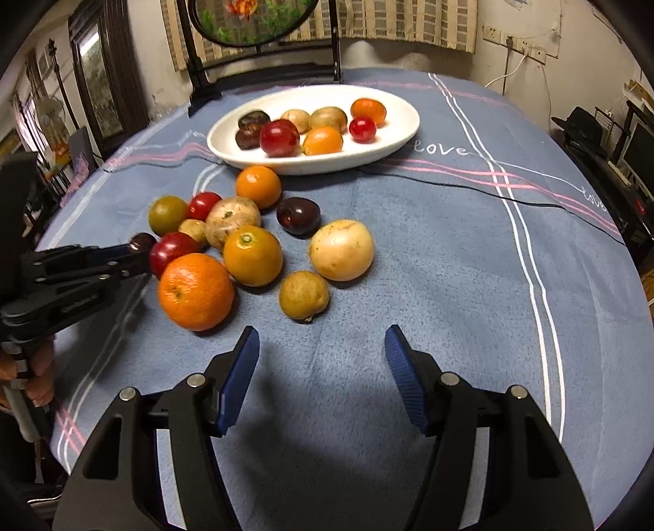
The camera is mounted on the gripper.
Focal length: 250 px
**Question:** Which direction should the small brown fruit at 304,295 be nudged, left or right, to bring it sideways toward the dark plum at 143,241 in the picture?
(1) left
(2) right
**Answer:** 1

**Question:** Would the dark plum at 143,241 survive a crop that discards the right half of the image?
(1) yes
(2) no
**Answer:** 1

